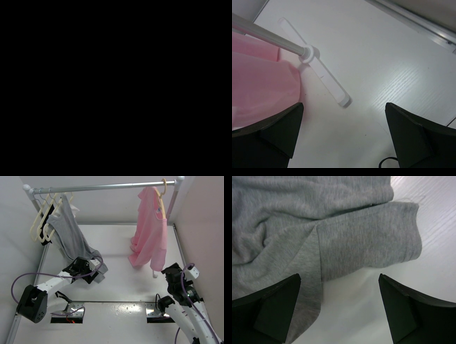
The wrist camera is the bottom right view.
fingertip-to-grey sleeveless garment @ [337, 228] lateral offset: left 2mm
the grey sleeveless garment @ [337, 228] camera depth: 156mm
